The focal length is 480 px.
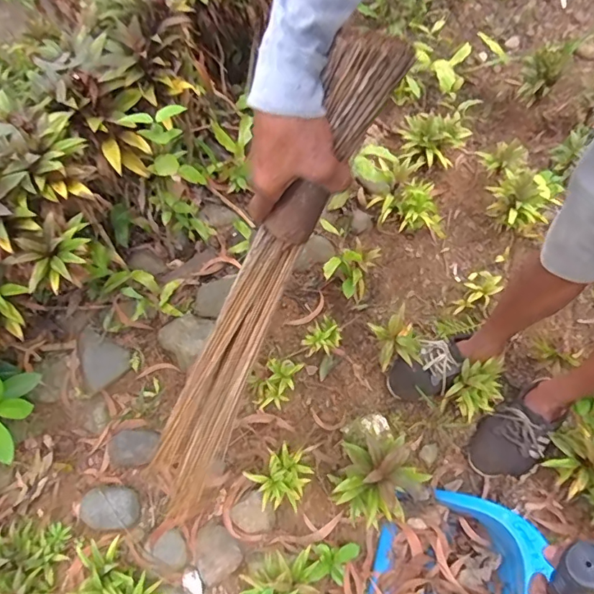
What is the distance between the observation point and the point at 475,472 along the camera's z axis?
937mm

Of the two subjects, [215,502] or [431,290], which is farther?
[431,290]

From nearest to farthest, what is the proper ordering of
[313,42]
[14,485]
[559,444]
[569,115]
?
[313,42], [559,444], [14,485], [569,115]

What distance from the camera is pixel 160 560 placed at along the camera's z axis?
88.5 cm

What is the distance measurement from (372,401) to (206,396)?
48.2 cm

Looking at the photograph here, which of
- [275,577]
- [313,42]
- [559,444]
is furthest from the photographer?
[559,444]

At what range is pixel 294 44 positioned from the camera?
1.163 ft

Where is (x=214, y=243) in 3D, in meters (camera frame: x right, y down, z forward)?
(-0.202, -0.131, 1.188)

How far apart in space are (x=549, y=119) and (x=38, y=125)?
127.8 cm

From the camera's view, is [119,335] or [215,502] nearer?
[215,502]

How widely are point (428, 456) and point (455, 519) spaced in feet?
0.417

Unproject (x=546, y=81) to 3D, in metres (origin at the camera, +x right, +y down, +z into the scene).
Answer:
(0.638, -0.550, 1.231)

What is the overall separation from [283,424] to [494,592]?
462mm

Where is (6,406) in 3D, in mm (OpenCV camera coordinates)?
(-505, 191, 842)

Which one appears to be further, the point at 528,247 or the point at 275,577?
the point at 528,247

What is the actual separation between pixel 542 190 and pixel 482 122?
0.500 m

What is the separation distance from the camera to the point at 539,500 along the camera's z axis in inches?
34.71

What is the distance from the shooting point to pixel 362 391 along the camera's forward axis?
1.034 meters

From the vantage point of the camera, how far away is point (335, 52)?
0.375 meters

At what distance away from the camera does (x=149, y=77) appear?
828mm

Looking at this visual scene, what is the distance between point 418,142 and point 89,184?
32.27 inches

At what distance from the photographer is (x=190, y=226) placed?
1.096 metres

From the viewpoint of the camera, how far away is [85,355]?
1.038 metres
